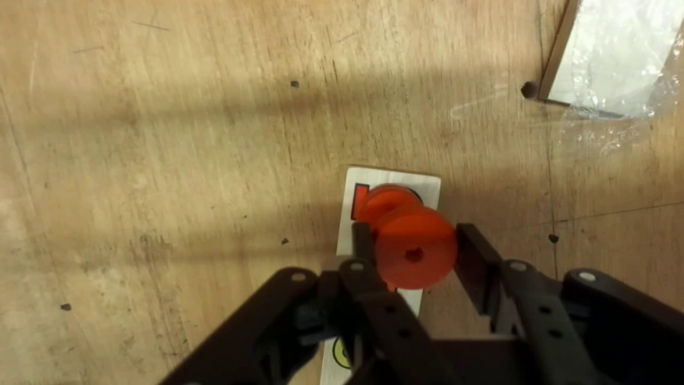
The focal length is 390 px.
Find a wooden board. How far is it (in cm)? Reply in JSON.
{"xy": [366, 177], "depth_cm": 23.0}
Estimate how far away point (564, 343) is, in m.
0.085
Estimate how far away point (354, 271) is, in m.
0.123
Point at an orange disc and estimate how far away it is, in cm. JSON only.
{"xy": [417, 252], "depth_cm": 16.6}
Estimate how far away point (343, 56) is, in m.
0.219
